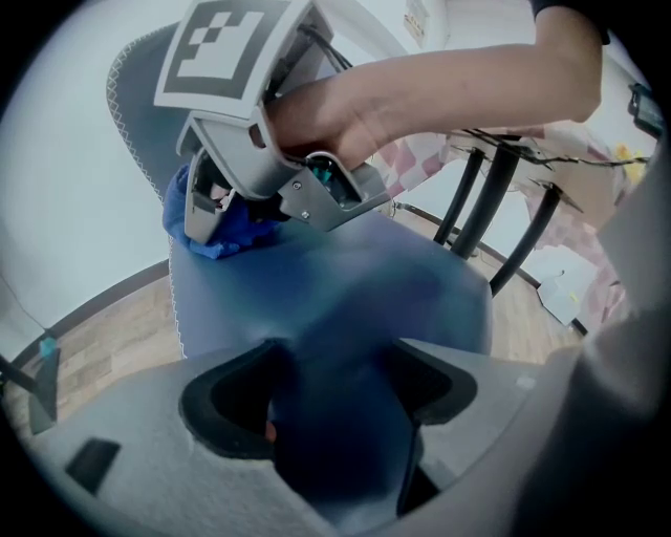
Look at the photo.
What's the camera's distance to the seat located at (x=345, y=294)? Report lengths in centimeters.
14.8 centimeters

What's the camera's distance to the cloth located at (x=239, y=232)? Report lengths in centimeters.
14.5 centimeters

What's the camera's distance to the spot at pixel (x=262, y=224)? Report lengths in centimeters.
15.5 centimeters

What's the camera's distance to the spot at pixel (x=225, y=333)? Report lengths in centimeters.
9.9 centimeters

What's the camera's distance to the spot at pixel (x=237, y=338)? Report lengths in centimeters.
9.9 centimeters

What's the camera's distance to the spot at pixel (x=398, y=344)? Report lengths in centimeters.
6.4 centimeters

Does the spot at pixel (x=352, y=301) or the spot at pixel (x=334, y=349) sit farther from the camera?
the spot at pixel (x=352, y=301)

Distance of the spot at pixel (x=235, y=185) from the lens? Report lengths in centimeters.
8.4 centimeters

